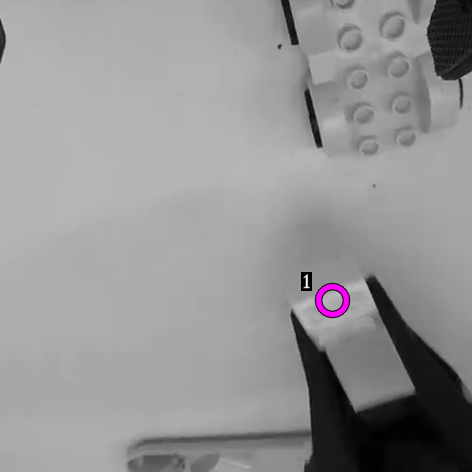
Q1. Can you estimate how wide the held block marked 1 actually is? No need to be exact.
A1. 32mm

